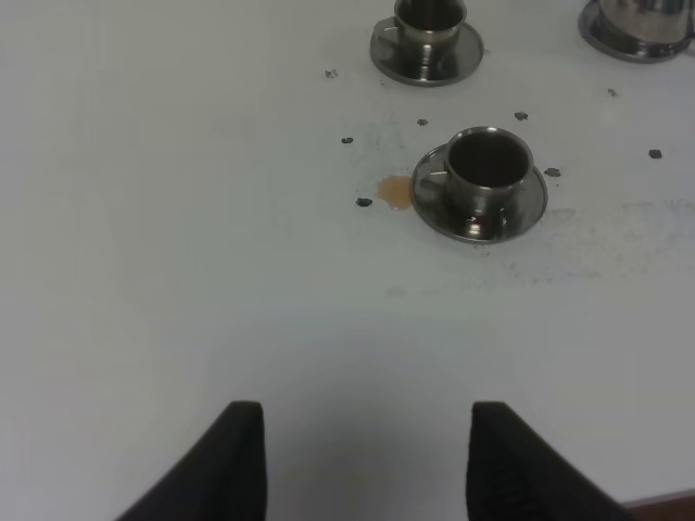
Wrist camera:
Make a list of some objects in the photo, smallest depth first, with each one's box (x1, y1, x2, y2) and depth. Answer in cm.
1. metal cup: [444, 127, 534, 216], 42.6 cm
2. metal saucer: [412, 144, 548, 244], 45.1 cm
3. metal cup: [394, 0, 467, 66], 51.4 cm
4. metal saucer: [370, 17, 484, 87], 53.5 cm
5. metal saucer: [579, 0, 691, 64], 56.7 cm

